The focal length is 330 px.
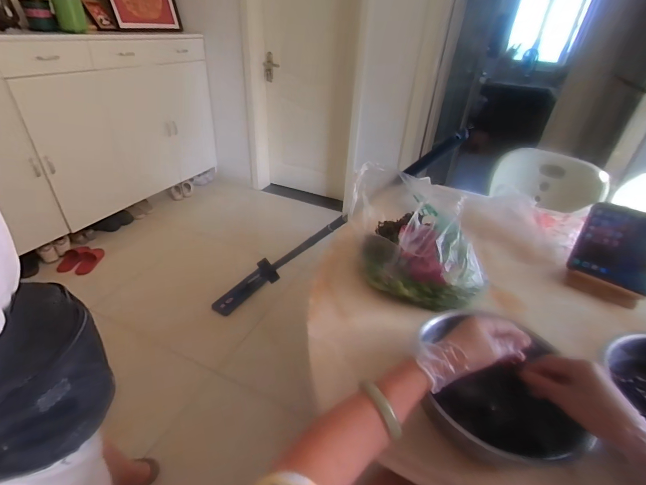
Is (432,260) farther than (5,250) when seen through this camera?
Yes

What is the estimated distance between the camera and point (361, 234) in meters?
0.688

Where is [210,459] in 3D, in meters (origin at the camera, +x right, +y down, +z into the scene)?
(-0.384, 0.740, 1.118)

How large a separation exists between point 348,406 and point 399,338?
10.59 inches

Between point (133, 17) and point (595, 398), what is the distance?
2924mm

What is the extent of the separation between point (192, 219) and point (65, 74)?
107.0 centimetres

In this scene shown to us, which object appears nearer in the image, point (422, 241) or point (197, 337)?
point (422, 241)

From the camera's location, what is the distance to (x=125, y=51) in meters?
1.950

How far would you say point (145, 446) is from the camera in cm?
109.8

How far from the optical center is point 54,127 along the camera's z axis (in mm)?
1742

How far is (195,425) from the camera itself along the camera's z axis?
116.2 cm

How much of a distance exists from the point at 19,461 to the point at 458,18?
2629mm

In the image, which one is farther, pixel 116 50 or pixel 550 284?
pixel 116 50

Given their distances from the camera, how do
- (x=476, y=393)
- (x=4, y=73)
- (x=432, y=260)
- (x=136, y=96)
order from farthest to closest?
(x=136, y=96) > (x=4, y=73) > (x=432, y=260) > (x=476, y=393)

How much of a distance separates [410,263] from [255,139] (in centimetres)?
230.9

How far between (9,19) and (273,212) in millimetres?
1607

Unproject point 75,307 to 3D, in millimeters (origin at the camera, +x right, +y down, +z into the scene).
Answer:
(-289, 76, 382)

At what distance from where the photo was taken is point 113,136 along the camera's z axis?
6.813 ft

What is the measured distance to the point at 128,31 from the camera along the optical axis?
212.9 cm

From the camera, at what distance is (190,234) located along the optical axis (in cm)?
230.4

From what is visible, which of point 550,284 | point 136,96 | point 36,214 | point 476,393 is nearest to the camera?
point 476,393

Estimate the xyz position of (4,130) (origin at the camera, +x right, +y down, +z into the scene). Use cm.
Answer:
(-151.9, -53.4, 156.0)

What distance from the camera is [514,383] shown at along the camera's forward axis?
0.444 metres
